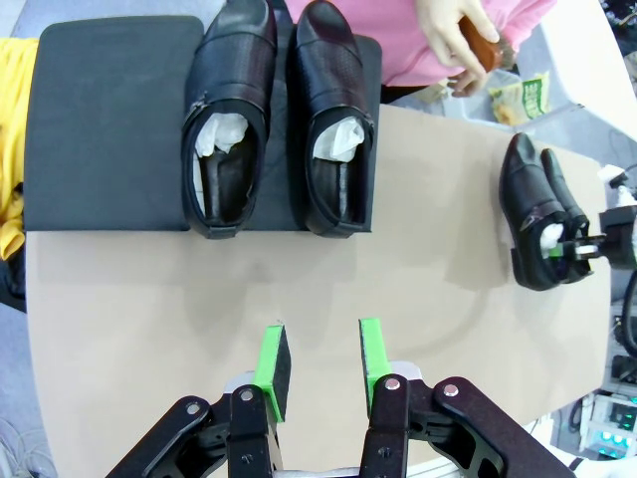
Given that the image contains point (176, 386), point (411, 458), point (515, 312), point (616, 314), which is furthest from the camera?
point (616, 314)

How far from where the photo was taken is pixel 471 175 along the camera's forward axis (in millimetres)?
586

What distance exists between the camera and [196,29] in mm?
341

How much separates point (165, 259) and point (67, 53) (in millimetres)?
290

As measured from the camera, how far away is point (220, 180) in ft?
1.161

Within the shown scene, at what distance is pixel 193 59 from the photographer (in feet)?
1.119

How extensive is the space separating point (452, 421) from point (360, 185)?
304mm

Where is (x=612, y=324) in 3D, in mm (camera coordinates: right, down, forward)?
(1958, 530, 1820)

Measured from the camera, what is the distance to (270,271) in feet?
1.553

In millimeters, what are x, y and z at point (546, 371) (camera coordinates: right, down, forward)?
(477, 267, 627)

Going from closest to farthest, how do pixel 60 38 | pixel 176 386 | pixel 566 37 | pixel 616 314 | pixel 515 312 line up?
pixel 60 38 < pixel 176 386 < pixel 515 312 < pixel 566 37 < pixel 616 314

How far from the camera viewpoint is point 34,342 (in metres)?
0.367

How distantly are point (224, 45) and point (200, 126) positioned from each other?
0.323 feet

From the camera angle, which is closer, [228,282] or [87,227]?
[87,227]

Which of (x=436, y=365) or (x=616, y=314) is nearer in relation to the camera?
(x=436, y=365)

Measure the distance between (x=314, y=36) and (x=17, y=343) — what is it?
1487mm

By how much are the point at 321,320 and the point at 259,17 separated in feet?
1.274

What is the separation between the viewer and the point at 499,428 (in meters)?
0.078

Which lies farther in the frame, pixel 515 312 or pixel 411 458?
pixel 515 312

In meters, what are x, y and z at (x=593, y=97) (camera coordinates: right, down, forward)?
(0.779, -0.423, 0.759)

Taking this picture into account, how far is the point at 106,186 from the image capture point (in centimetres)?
35.2

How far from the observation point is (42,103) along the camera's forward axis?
304 mm

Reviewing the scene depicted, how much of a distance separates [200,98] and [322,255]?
271 millimetres
